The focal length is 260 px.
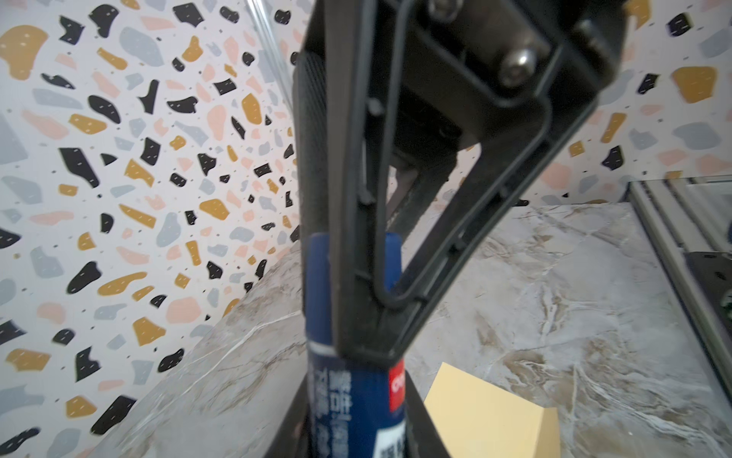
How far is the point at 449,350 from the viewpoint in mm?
344

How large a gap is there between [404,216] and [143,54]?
61.7 cm

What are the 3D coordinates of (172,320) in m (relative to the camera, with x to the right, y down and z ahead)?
(-0.370, 0.145, 0.504)

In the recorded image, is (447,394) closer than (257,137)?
Yes

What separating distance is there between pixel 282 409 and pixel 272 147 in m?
0.569

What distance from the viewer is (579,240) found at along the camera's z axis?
424 mm

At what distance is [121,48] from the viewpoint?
0.429 meters

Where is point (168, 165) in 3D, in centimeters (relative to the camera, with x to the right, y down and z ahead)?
(-36.7, -13.6, 49.0)

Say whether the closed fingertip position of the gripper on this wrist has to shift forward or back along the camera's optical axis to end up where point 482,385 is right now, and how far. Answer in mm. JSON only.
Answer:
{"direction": "forward", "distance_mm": 205}

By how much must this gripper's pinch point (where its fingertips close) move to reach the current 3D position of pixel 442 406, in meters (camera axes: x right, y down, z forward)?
(0.095, 0.126, 0.201)

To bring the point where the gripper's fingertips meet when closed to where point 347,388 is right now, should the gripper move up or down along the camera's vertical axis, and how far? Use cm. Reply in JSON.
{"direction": "up", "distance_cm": 1.9}

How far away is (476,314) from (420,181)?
33.8 centimetres

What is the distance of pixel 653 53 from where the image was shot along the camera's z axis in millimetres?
399

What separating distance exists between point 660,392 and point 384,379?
357 millimetres

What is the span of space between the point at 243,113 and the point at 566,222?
715mm

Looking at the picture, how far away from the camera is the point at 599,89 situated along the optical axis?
61 mm

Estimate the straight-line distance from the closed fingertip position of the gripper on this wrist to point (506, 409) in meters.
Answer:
0.265

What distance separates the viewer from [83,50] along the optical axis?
1.295ft

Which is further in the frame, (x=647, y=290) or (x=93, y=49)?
(x=93, y=49)

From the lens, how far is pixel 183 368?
0.472 m

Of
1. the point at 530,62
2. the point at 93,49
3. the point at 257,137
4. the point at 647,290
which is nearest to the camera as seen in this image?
the point at 530,62

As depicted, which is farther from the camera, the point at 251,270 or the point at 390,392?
the point at 251,270

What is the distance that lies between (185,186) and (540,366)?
647 mm

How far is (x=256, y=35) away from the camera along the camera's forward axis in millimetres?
631

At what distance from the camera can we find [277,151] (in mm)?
695

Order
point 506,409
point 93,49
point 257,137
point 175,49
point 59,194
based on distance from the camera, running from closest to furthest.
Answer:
point 506,409, point 59,194, point 93,49, point 175,49, point 257,137

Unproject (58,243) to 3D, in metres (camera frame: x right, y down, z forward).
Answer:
(-0.447, 0.001, 0.378)
